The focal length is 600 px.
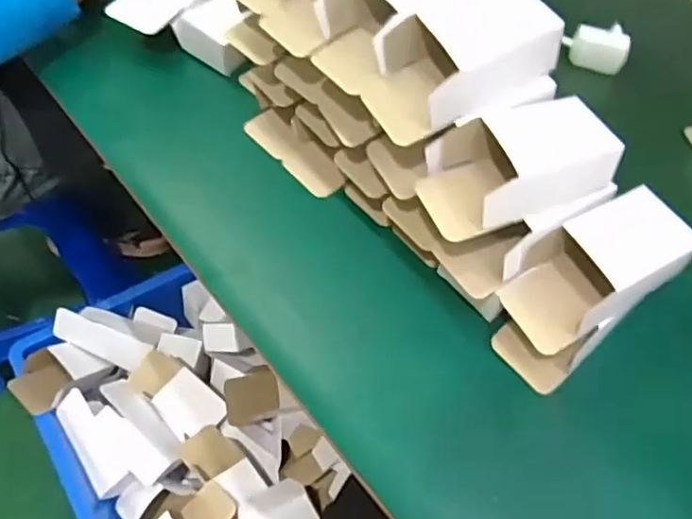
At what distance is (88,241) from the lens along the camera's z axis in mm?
1073

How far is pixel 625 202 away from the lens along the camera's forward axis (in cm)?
46.1

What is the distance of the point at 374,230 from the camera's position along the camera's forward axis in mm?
558

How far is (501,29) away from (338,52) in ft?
0.43

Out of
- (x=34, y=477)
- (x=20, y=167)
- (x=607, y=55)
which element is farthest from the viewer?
(x=34, y=477)

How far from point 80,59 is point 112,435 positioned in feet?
1.55

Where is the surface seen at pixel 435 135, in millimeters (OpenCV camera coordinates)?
(68, -93, 451)

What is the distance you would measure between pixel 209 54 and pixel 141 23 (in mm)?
77

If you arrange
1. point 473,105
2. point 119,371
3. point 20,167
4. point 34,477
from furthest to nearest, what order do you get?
1. point 34,477
2. point 119,371
3. point 20,167
4. point 473,105

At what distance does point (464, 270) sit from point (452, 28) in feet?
0.60

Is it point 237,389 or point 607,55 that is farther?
point 237,389

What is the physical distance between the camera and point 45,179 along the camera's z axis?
87.9cm

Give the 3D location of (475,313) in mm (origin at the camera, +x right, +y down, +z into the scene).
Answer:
(111, 46, 503)

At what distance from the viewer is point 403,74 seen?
47.3cm

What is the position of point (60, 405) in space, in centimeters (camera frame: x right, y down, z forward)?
(-39.3, 20.1, 84.0)

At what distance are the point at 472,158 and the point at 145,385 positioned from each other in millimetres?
608

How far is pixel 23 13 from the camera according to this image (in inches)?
24.55

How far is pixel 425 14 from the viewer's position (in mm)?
451

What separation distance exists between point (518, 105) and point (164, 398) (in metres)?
0.61

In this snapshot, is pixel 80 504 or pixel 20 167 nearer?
pixel 80 504

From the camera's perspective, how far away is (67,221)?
1049 mm

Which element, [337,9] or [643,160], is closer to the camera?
[337,9]

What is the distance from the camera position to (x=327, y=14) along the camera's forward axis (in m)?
0.49
